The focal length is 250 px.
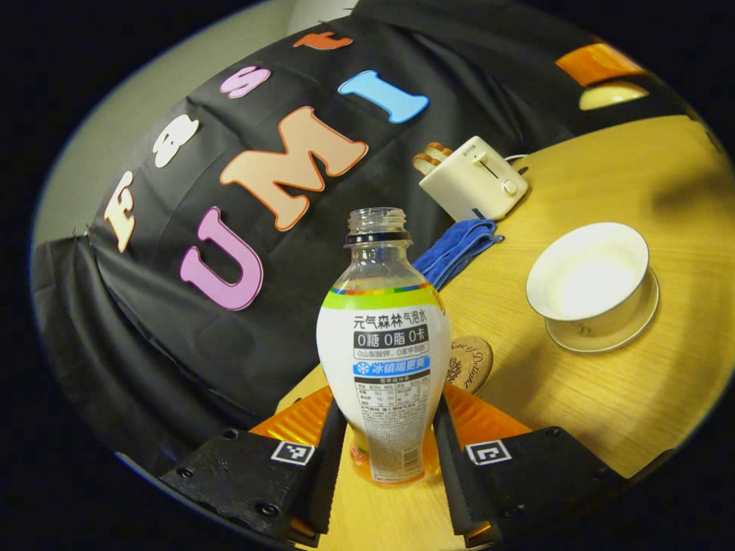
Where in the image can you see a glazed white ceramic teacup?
(588,277)

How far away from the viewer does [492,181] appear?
34.2 centimetres

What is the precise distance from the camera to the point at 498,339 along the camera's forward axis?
0.618 ft

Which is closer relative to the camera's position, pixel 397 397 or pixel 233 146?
pixel 397 397

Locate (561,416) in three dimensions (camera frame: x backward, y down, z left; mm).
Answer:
(-83, 93, -108)

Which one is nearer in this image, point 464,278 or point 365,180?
point 464,278

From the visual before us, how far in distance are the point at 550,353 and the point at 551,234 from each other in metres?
0.18

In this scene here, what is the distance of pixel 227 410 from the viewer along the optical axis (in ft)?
1.75

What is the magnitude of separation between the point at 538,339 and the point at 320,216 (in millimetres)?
570

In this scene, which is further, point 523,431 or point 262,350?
point 262,350

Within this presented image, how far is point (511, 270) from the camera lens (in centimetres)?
25.6

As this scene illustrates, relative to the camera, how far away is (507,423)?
70 mm

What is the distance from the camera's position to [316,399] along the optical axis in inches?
4.12

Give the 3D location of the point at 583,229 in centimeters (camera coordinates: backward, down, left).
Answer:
(-11.4, -3.6, -14.3)

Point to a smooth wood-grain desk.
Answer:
(667,199)

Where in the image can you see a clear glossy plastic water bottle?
(383, 344)

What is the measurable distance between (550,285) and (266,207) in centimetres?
63.9

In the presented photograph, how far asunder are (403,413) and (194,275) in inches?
29.60

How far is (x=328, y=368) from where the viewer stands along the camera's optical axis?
0.09 m

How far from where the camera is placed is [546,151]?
1.558ft
